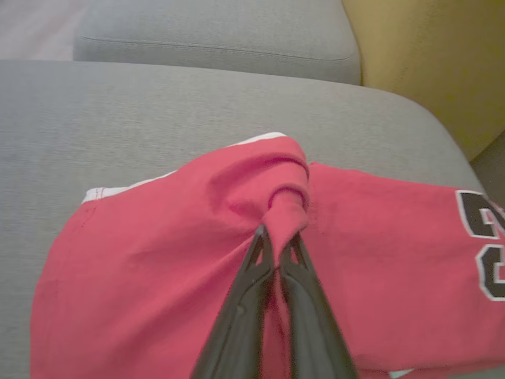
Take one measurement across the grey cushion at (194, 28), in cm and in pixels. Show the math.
Real span ≈ 53.9 cm
Edge pixels: (82, 19), (356, 42)
Span in the image = √((356 − 82)² + (42 − 19)²) = 275 px
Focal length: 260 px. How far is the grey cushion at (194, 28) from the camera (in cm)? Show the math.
Distance from the camera = focal length × real span ÷ span in the image = 260 × 53.9 ÷ 275 = 51.0 cm
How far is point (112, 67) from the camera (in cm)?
32.1
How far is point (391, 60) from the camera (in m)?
0.456
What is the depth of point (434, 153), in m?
0.322
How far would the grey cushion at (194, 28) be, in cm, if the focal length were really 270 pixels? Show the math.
Distance from the camera = focal length × real span ÷ span in the image = 270 × 53.9 ÷ 275 = 52.9 cm
